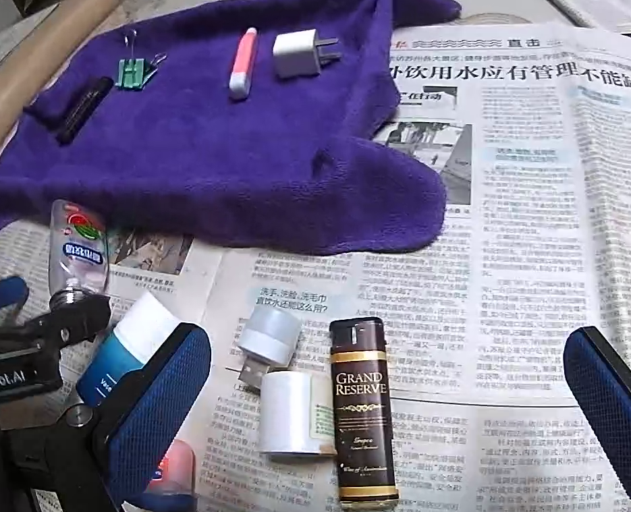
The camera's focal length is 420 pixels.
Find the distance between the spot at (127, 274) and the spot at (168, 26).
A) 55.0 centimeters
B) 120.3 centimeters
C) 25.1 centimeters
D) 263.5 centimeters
C) 25.1 centimeters
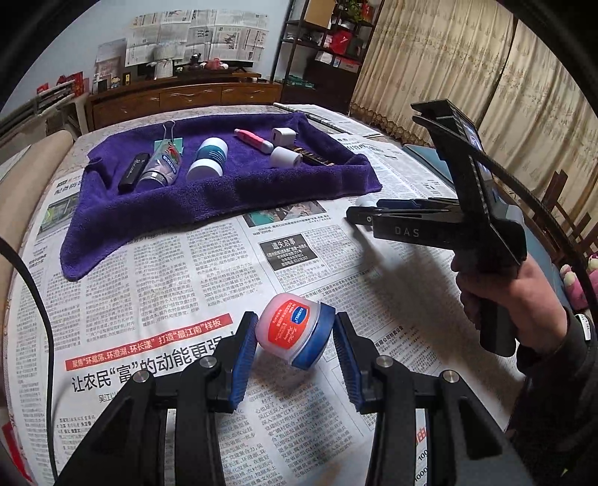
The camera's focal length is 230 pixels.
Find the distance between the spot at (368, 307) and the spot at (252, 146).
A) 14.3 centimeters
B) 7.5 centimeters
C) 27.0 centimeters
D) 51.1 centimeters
C) 27.0 centimeters
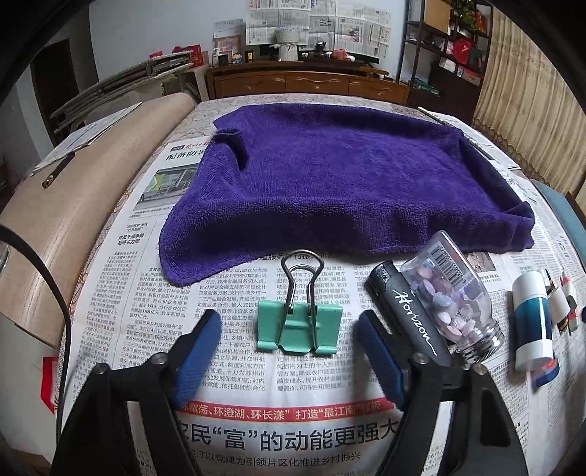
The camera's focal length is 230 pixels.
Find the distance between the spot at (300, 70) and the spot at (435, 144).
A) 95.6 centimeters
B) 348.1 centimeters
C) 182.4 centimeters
C) 182.4 centimeters
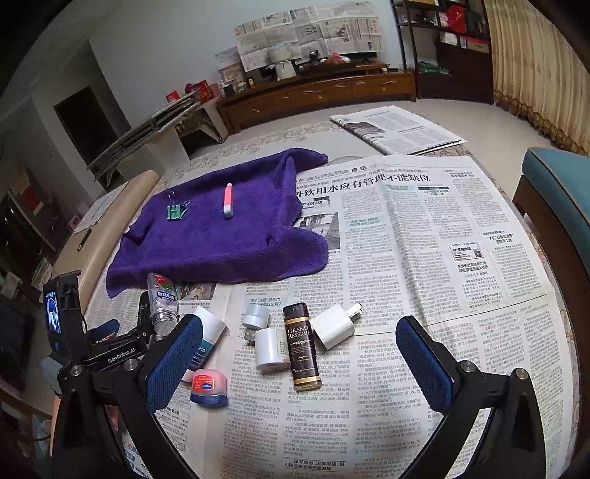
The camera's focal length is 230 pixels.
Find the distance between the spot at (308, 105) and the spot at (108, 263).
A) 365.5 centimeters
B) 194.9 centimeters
B) 194.9 centimeters
